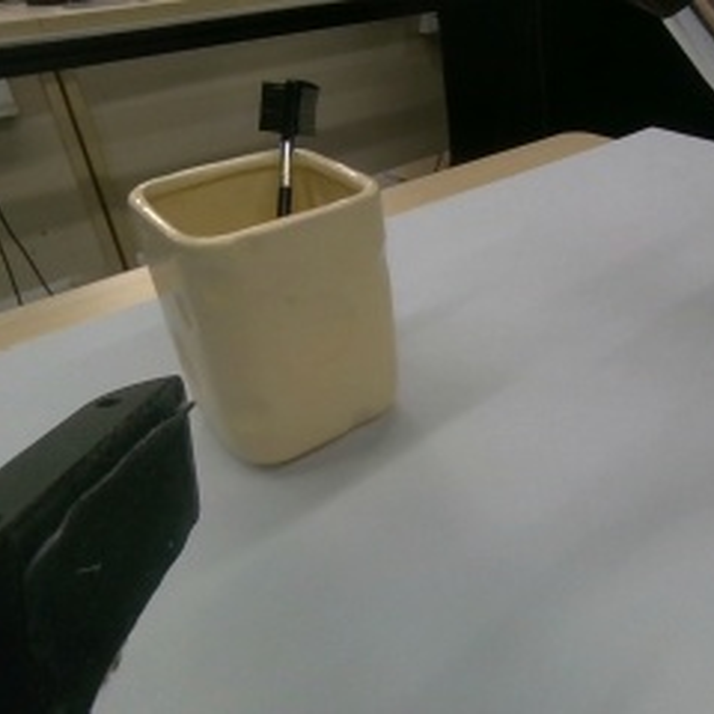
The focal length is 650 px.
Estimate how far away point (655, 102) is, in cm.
123.4
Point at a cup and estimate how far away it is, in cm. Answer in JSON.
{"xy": [272, 284], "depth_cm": 22.9}
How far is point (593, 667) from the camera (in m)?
0.200
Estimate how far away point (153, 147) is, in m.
1.411
